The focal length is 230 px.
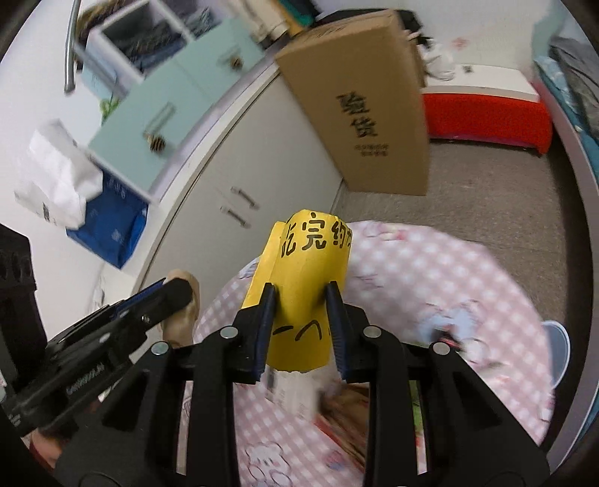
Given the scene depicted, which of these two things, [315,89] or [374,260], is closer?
[374,260]

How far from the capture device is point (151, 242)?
49.7 cm

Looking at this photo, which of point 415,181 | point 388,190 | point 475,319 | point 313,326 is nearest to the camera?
point 313,326

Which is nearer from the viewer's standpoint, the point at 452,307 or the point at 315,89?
the point at 452,307

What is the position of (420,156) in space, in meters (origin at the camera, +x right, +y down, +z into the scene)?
(0.510, -0.317, 0.850)

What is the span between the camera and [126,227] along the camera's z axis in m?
0.552

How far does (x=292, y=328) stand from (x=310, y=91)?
87.1 cm

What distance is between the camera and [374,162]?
0.992m

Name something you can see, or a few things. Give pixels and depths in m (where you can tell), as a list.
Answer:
- clear plastic lid (558, 352)
- beige wad (185, 311): 0.130 m
- yellow paper wrapper (307, 285): 0.109 m

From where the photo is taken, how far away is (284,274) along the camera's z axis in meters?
0.113

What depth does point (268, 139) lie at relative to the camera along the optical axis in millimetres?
764

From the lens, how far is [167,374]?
53 mm

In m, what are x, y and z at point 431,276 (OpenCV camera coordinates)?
(0.153, 0.053, 0.236)

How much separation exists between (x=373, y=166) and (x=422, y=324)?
925 mm

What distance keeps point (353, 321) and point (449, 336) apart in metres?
0.192

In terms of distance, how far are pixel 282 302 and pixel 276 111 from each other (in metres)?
0.816

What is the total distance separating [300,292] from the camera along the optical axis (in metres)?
0.108

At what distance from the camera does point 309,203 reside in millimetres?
1027
